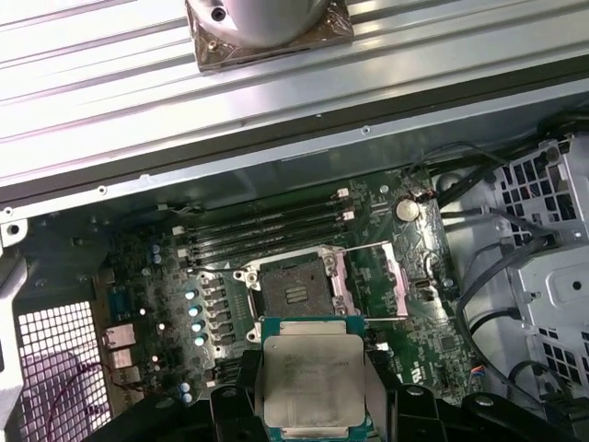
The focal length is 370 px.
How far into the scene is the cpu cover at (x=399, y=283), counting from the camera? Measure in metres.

0.274 m or so.

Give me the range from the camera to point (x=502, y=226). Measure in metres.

Point (x=502, y=226) sits about 0.337 m away.

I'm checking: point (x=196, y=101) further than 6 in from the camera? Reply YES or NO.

YES

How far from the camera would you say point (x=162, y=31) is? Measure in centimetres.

Estimated at 37.5 cm.

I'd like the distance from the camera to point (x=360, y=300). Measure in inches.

Point (x=360, y=300) sits about 12.8 in away.

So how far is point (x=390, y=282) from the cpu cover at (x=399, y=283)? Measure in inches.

~2.1 in

